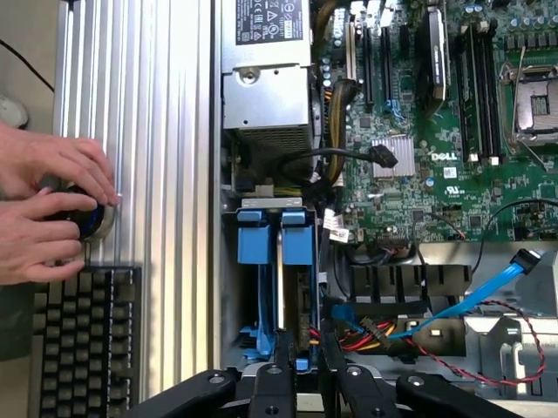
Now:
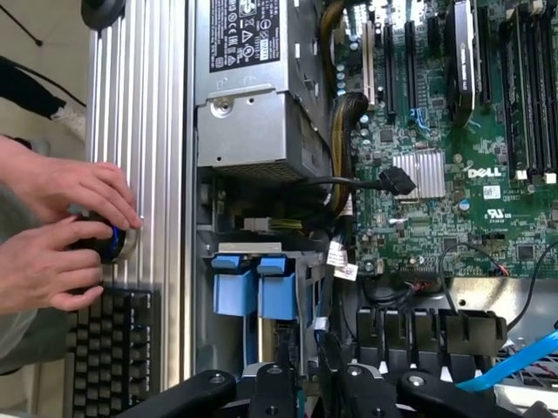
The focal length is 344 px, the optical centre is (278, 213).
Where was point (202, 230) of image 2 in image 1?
[223, 189]
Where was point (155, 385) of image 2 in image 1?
[136, 361]
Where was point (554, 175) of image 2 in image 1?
[496, 158]
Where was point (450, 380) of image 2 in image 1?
[431, 316]
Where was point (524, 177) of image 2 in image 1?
[476, 159]
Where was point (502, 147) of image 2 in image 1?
[458, 136]
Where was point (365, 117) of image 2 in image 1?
[349, 105]
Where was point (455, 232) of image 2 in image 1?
[422, 206]
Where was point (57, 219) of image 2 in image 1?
[27, 193]
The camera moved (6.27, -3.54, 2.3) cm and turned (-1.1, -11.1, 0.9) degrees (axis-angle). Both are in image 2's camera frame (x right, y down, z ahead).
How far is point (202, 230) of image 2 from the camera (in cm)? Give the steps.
Same point in image 1: (223, 189)
Lens distortion: small
With the camera's turn undone = (223, 189) rotated by (1.1, 11.1, -0.9) degrees = (290, 183)
Parallax in x = 290 - 202 = 88 px
Pixels from centre = 290 - 278 = 12 px
Depth = (focal length * move right - pixels from centre * move ahead) / parallax = (344 * 6.27 - 12 * 2.3) / 88 = (2156.88 - 27.6) / 88 = 2129.28 / 88 = 24.2 cm
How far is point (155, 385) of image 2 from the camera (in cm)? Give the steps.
Same point in image 1: (136, 361)
Lens distortion: small
With the camera's turn undone = (136, 361) rotated by (1.1, 11.1, -0.9) degrees = (212, 347)
Parallax in x = 212 - 155 = 57 px
Pixels from centre = 212 - 278 = -66 px
Depth = (focal length * move right - pixels from centre * move ahead) / parallax = (344 * 6.27 - (-66) * 2.3) / 57 = (2156.88 - (-151.8)) / 57 = 2308.68 / 57 = 40.5 cm
